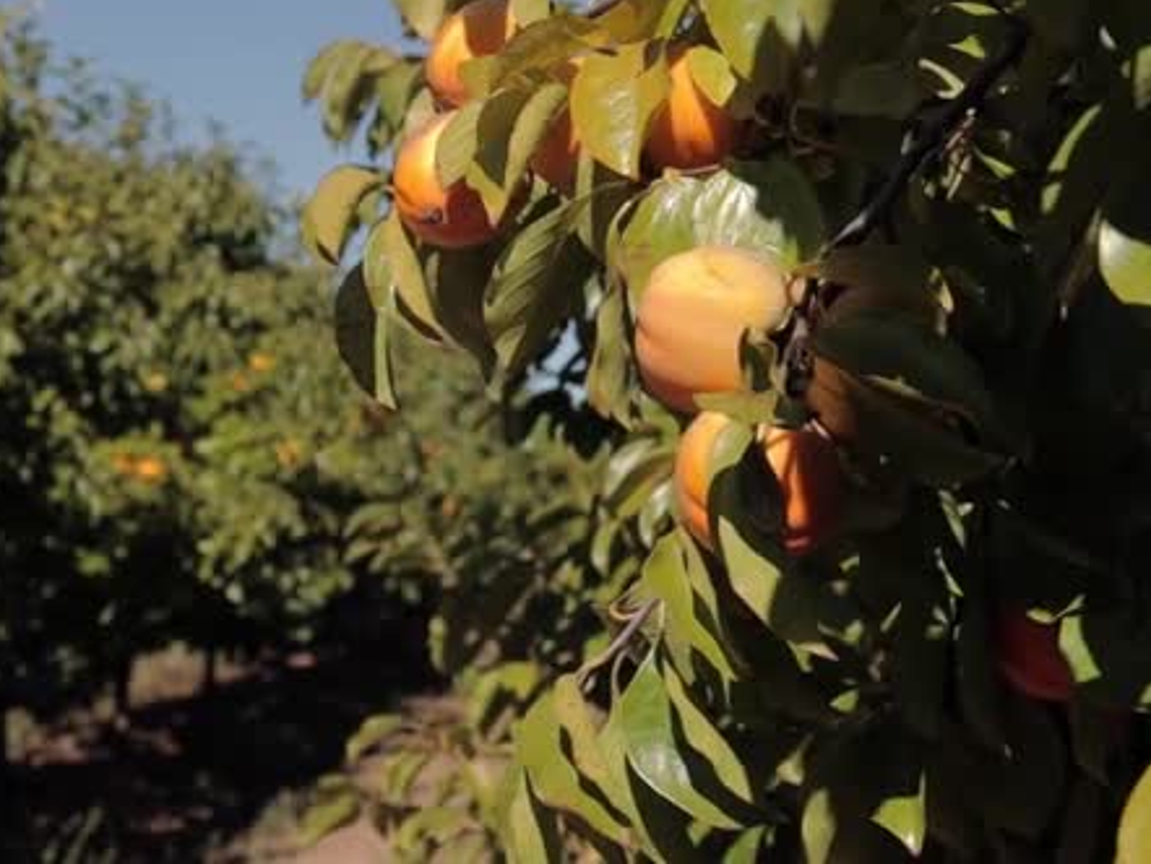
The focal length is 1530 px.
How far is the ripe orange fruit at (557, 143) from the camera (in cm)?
87.4
